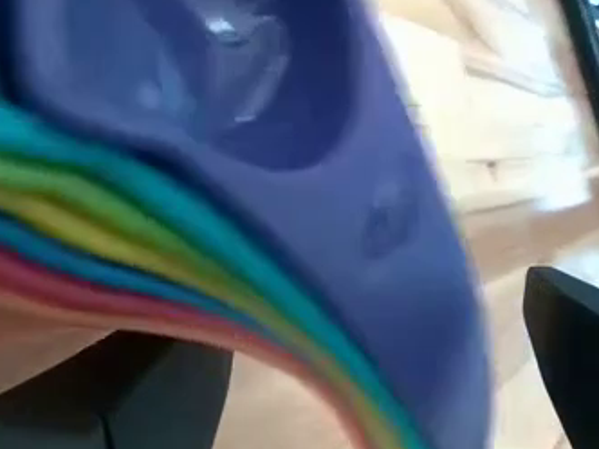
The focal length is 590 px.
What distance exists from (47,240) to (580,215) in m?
0.502

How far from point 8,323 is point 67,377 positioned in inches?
2.24

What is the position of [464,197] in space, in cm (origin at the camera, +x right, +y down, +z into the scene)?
(9.1, -1.5, 31.9)

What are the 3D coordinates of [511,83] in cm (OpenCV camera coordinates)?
(16.4, -10.9, 43.8)

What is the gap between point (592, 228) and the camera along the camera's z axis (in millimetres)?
511

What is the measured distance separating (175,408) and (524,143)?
40.5cm

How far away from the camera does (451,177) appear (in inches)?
12.26

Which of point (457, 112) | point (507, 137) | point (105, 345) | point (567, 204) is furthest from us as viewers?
point (567, 204)

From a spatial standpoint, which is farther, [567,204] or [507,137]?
[567,204]

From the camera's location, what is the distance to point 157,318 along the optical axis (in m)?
0.077

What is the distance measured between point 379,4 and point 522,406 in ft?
0.734

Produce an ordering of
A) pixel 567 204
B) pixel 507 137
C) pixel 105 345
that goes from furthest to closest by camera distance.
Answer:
1. pixel 567 204
2. pixel 507 137
3. pixel 105 345

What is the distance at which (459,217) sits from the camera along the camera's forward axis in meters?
0.306

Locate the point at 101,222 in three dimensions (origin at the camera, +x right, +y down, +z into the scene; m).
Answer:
(-0.023, 0.000, 0.068)

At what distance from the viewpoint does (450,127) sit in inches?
12.85

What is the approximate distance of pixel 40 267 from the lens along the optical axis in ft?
0.235

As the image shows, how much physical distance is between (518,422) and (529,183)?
0.182 m

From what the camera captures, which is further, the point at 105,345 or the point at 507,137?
the point at 507,137

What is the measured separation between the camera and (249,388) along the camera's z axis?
167mm

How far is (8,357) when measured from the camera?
119 millimetres

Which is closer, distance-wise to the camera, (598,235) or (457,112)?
(457,112)

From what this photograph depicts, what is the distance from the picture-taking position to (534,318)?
10.2cm
